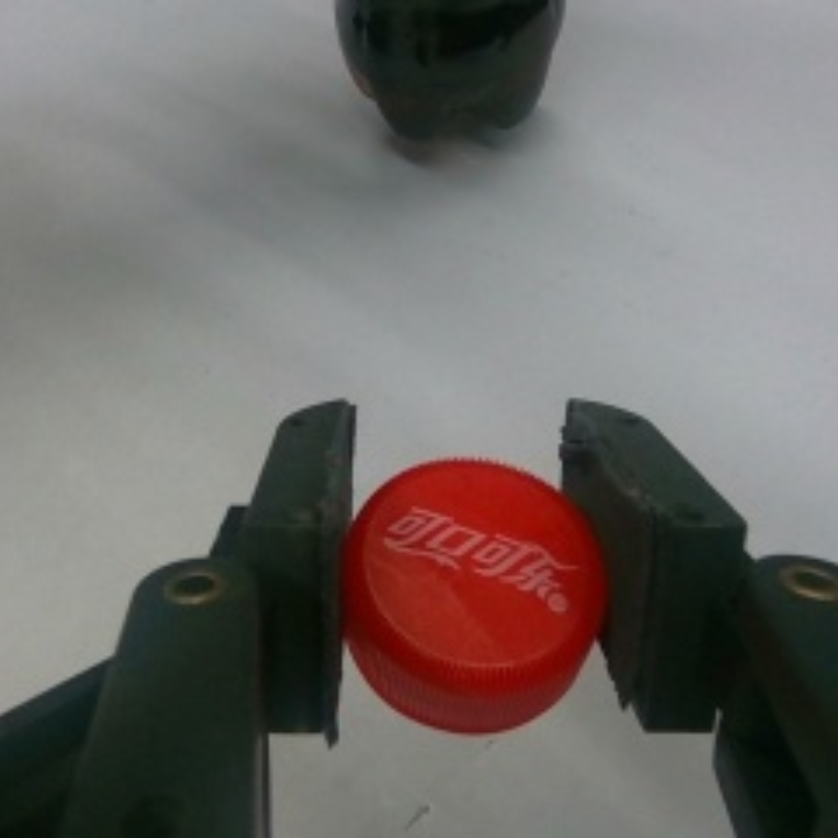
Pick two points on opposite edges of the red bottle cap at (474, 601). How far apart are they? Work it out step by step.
Real span ~ 3.0 cm
Opposite edges: (474, 459), (474, 734)
Span in the image = 734 - 459 = 275 px
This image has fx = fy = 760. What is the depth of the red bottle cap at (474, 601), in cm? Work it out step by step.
Distance from the camera = focal length * real span / span in the image = 760 * 3.0 / 275 = 8.3 cm
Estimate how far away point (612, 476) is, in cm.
8.4
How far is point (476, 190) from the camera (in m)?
0.22
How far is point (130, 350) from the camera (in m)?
0.21
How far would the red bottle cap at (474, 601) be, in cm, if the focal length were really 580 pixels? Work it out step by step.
Distance from the camera = focal length * real span / span in the image = 580 * 3.0 / 275 = 6.3 cm
